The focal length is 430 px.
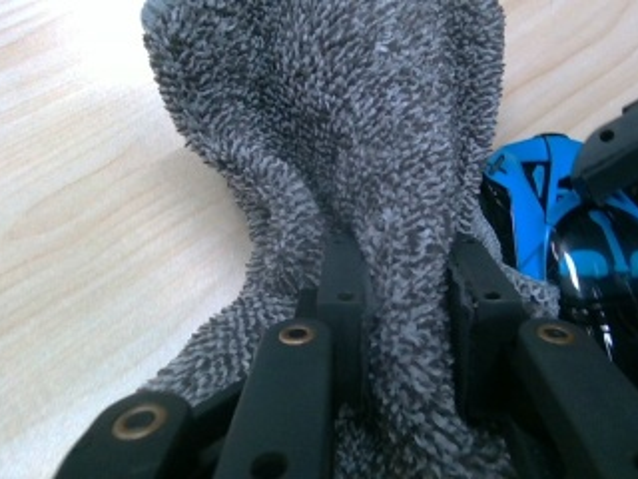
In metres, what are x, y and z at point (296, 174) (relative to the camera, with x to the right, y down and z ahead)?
(-0.005, -0.014, 0.093)

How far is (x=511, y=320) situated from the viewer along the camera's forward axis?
66mm

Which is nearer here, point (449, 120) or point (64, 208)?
point (449, 120)

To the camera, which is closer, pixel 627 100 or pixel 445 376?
pixel 445 376

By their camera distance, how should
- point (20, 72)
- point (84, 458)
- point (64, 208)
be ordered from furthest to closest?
1. point (20, 72)
2. point (64, 208)
3. point (84, 458)

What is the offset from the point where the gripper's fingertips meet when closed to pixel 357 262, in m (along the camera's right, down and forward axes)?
(-0.013, -0.003, -0.034)

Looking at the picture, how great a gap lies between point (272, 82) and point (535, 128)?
110 millimetres

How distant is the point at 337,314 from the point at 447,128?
0.043m

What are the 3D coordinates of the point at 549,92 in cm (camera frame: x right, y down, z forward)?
(9.1, -5.8, 16.2)

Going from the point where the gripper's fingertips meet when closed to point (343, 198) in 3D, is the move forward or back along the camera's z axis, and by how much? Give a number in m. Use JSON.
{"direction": "back", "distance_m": 0.025}

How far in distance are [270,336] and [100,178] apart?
0.313 feet

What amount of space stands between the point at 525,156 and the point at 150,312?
0.111 m

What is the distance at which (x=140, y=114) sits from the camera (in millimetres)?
146

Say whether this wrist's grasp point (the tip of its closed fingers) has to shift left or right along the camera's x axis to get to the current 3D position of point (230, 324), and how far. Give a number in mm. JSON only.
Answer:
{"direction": "left", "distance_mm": 38}

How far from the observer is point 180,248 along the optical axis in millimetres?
126

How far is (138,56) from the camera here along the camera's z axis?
0.158m

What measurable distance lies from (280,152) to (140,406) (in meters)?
0.055

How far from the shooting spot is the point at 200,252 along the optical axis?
12.6cm

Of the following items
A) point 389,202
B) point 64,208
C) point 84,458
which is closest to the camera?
point 84,458

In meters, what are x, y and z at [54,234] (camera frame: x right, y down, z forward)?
(-0.073, -0.001, 0.127)

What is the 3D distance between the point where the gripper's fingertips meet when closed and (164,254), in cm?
6.5

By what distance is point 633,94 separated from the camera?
0.165m

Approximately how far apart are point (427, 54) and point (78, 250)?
0.342 ft

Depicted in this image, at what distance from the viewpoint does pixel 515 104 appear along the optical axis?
0.158m

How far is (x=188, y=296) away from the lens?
4.74 inches

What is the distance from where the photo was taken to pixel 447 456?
6.3 centimetres
